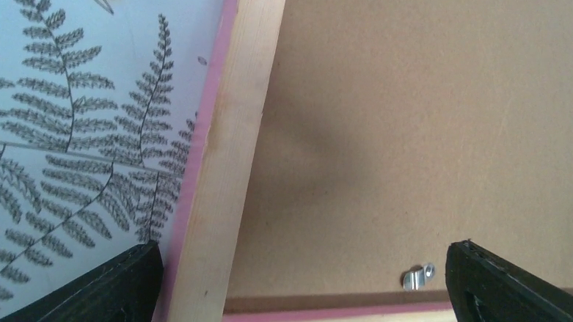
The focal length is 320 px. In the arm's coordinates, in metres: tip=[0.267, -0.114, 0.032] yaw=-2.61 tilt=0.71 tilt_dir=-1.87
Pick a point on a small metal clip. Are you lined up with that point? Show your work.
Small metal clip: pixel (419, 276)
Where the gripper would land if lowered straight down: (263, 239)
Gap right in the picture ≈ 0.085 m
Gap up in the picture ≈ -0.031 m
Picture right, in the arm's axes = (cos(yaw), sin(yaw)) = (cos(-2.61), sin(-2.61)) = (-0.862, -0.507)
Picture up, in the arm's axes = (-sin(yaw), cos(yaw)) = (0.507, -0.862)
Move = gap right × picture right + gap up × picture up = 0.085 × (-0.862, -0.507) + (-0.031) × (0.507, -0.862) = (-0.089, -0.016) m
Target = tip + move = (0.267, -0.114) + (-0.089, -0.016) = (0.178, -0.130) m
Length of the move = √((-0.089)² + (-0.016)²) = 0.090 m
Lined up (within 0.02 m)? 0.090 ≥ 0.02, so no
